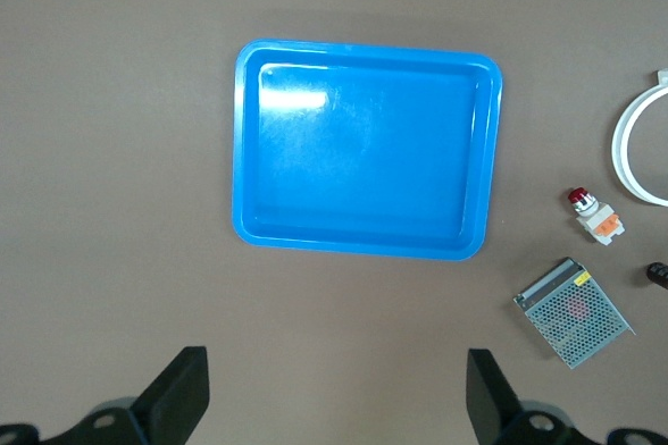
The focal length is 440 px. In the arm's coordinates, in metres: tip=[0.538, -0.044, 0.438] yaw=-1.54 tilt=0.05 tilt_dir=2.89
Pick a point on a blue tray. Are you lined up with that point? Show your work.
Blue tray: at (365, 144)
Going straight down, the gripper lands at: (361, 209)
Offset right in the image ≈ 0.007 m
Offset up in the image ≈ 0.088 m
Image right, in the arm's axes = (cos(yaw), sin(yaw)) = (cos(-1.54), sin(-1.54)) = (0.031, -1.000)
Image up, in the arm's axes = (-sin(yaw), cos(yaw)) = (1.000, 0.031)
Move = offset right × image right + offset up × image up = 0.007 × (0.031, -1.000) + 0.088 × (1.000, 0.031) = (0.088, -0.004) m
Target = tip + move = (0.538, -0.044) + (0.088, -0.004) = (0.626, -0.048) m
Distance to move = √(0.088² + (-0.004)²) = 0.088 m
Lined up (within 0.02 m)? 0.088 ≥ 0.02, so no
